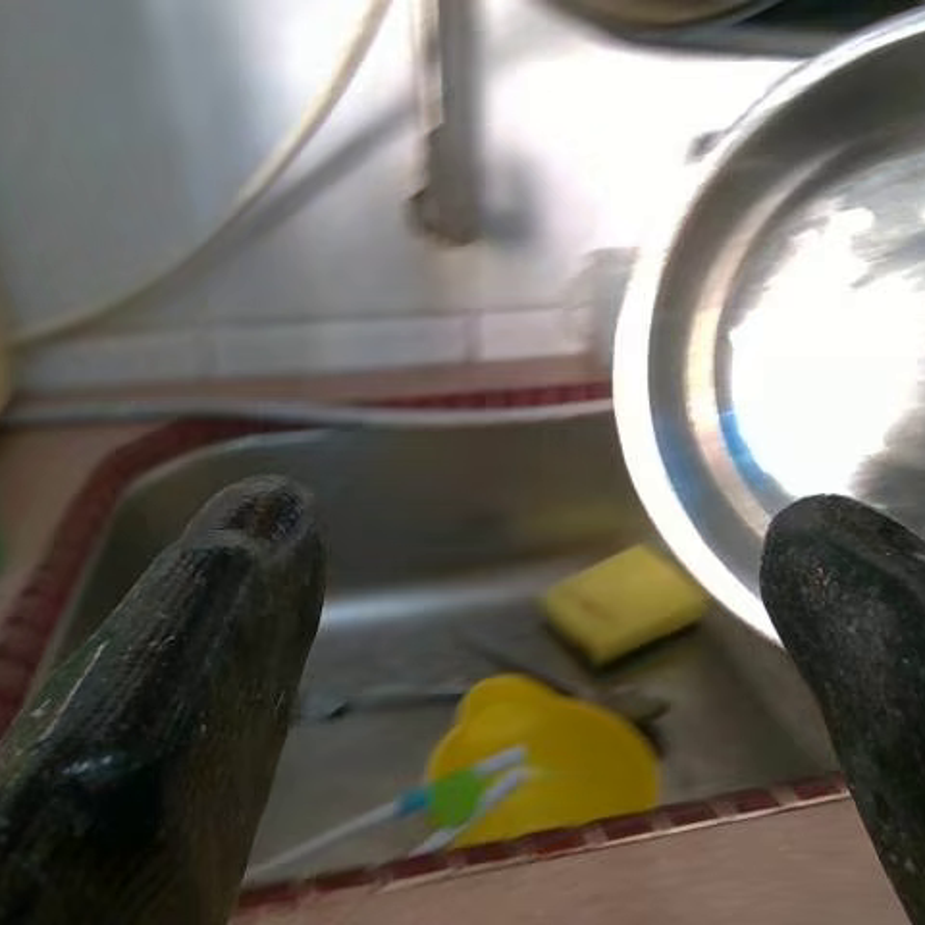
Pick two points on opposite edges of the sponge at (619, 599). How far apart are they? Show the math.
Physical size ≈ 7.1 cm
Edges: (599, 562), (646, 650)
Size in pixels = √((646 − 599)² + (650 − 562)²) = 100 px
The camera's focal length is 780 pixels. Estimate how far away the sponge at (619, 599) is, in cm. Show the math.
Depth = focal length × physical size ÷ size in pixels = 780 × 7.1 ÷ 100 = 55.4 cm
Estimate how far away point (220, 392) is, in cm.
52.6
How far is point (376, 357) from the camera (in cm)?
56.6
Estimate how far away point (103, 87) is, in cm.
46.3
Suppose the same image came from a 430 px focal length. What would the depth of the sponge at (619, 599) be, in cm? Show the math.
Depth = focal length × physical size ÷ size in pixels = 430 × 7.1 ÷ 100 = 30.5 cm
